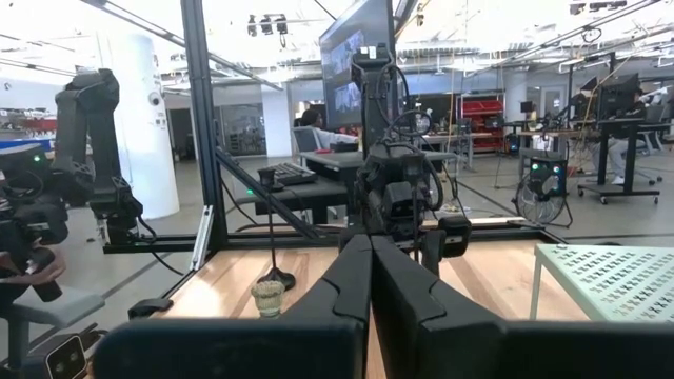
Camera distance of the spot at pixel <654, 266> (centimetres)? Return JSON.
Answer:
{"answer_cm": 28.8}
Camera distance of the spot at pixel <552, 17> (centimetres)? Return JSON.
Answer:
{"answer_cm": 488.2}
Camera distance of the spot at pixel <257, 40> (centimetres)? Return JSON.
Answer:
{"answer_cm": 477.6}
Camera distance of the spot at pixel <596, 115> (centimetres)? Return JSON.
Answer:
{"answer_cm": 440.2}
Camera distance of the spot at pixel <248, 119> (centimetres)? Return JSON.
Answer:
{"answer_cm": 481.2}
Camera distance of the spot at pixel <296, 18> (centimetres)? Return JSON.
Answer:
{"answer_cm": 473.0}
